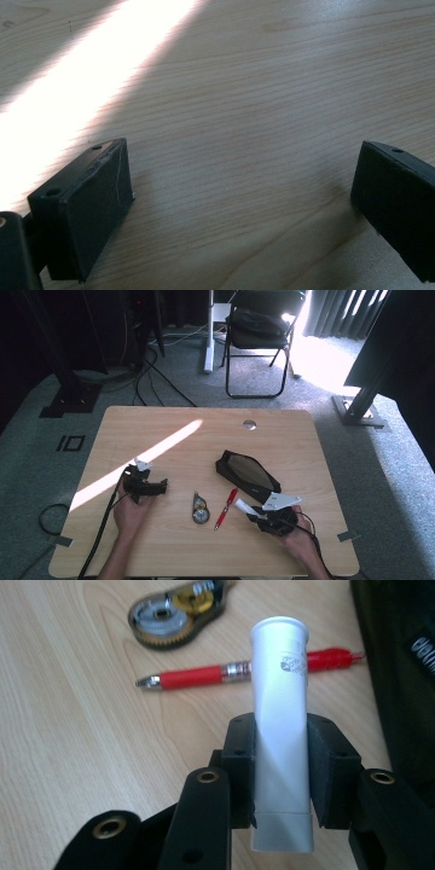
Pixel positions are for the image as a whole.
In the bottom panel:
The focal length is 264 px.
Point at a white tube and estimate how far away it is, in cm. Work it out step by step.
Location: (279, 701)
Opposite edges: (281, 617), (281, 851)
Size in pixels = 851 - 617 = 234 px
Physical size: about 9.4 cm
Depth = focal length * physical size / size in pixels = 264 * 9.4 / 234 = 10.6 cm
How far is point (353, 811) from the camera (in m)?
0.08
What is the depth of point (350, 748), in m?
0.08
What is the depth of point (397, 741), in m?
0.13
